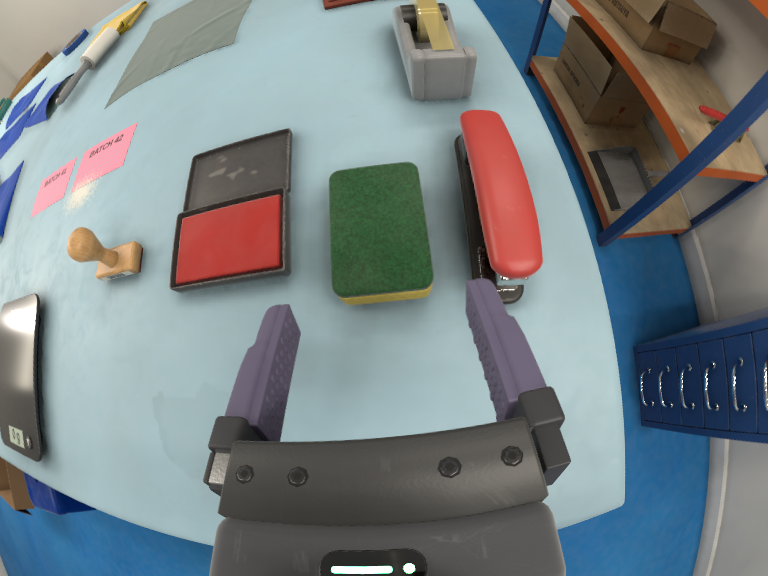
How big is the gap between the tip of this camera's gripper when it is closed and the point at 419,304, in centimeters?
10.5

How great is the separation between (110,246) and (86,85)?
53.1cm

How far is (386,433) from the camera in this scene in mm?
211

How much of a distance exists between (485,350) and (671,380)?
3.330ft

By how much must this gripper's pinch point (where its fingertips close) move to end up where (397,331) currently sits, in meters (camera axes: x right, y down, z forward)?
(0.011, 0.022, 0.098)

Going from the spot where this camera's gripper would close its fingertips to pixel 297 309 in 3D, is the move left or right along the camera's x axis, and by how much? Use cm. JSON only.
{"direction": "left", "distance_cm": 6.2}

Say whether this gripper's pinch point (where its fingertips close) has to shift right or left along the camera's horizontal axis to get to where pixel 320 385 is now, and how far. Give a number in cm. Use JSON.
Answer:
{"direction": "left", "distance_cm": 4.3}

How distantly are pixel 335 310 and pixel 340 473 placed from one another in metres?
0.179

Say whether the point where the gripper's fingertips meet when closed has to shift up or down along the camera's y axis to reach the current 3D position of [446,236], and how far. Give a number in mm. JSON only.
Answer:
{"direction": "up", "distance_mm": 47}

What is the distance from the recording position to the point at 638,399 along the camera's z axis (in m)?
0.833

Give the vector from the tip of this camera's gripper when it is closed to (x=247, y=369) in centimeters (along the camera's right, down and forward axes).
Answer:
(-4.3, 1.9, -3.0)

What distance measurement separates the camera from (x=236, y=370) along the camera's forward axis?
0.231 meters

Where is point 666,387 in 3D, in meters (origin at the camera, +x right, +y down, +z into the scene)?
(0.838, 0.295, 0.696)

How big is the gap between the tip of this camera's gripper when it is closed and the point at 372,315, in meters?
0.103

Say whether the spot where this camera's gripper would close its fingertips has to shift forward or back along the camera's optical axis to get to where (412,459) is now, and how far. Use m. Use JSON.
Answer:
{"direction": "back", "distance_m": 0.069}

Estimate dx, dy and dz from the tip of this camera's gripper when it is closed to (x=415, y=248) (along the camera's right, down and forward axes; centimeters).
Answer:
(2.2, -3.3, 7.8)

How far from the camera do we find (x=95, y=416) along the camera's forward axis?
0.229 meters

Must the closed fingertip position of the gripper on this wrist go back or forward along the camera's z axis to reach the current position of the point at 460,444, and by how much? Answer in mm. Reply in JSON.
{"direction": "back", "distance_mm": 68}

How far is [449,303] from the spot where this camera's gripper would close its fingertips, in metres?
0.111

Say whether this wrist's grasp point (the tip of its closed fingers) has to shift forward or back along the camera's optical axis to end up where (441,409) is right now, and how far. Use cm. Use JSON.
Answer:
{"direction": "forward", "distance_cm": 8.2}
